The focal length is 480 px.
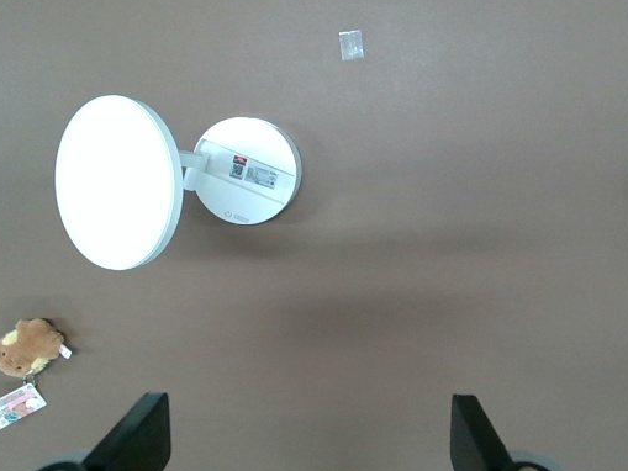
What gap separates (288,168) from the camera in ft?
1.707

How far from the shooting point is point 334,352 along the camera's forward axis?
23.23 inches

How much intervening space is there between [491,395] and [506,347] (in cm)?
6.5

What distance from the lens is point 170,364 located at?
0.622 metres

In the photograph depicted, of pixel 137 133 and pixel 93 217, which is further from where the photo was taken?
pixel 93 217

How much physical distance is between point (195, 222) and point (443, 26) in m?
0.358

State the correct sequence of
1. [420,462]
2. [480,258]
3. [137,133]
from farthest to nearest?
[420,462]
[480,258]
[137,133]

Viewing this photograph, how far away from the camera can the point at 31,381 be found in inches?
25.55

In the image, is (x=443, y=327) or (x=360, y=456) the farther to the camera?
(x=360, y=456)

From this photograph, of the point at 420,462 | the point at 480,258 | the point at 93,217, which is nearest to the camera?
the point at 93,217

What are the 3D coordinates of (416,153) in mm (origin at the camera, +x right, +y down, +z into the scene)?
(115, -92, 530)

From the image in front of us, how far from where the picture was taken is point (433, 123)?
1.709 feet

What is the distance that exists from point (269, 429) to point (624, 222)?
1.631ft

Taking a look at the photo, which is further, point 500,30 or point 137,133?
point 500,30

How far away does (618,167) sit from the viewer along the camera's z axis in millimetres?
505

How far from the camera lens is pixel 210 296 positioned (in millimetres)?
596

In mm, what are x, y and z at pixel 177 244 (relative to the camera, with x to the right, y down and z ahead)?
(-165, 11, 588)

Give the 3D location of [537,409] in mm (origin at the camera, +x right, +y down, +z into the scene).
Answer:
(274, 214, 573)

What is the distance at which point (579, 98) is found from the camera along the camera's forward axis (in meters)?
0.495

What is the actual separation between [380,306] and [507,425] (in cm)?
22.1

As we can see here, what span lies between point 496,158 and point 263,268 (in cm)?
29.8

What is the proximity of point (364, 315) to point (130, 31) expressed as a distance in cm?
42.2

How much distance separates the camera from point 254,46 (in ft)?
1.730
